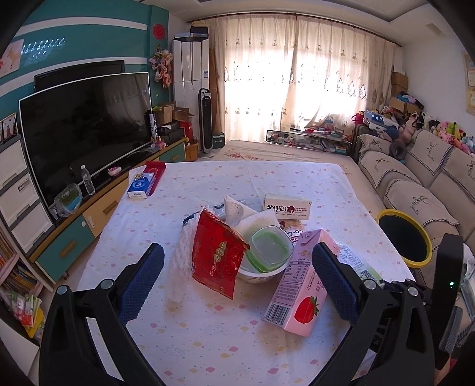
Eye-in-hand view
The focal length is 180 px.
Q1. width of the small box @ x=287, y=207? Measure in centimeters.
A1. It measures about 3.5 centimeters.

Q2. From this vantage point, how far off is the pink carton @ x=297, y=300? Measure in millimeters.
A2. Maybe 151 millimeters.

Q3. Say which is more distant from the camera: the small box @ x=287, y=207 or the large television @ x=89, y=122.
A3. Farther: the large television

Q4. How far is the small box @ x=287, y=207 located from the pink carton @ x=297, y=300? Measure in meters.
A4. Around 0.144 meters, point to point.

